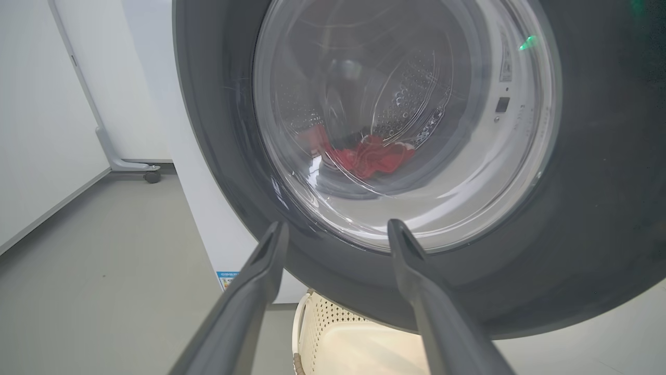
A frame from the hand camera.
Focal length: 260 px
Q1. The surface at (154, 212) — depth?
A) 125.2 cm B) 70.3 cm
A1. B

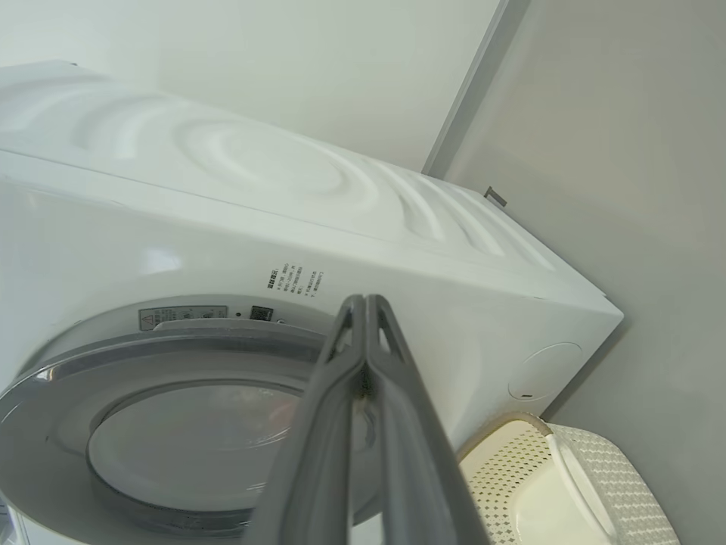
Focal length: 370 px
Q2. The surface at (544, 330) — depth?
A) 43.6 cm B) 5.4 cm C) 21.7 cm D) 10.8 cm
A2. A

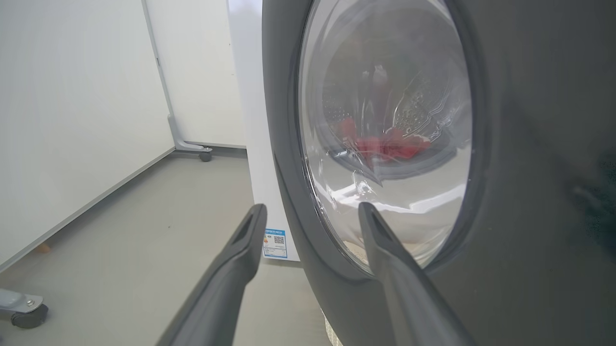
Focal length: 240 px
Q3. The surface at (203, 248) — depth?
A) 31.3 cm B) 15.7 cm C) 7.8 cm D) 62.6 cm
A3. D

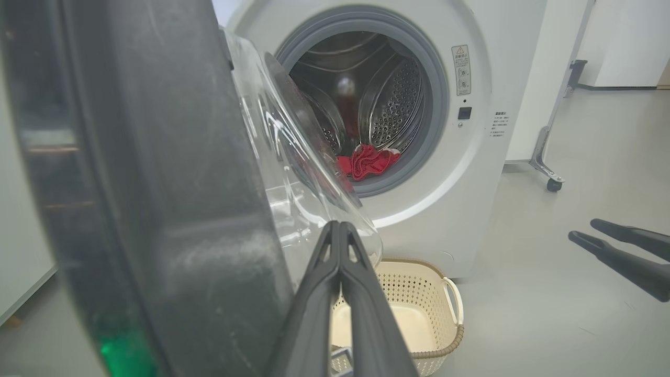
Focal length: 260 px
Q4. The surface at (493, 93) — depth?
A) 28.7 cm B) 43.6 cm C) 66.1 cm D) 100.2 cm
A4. B

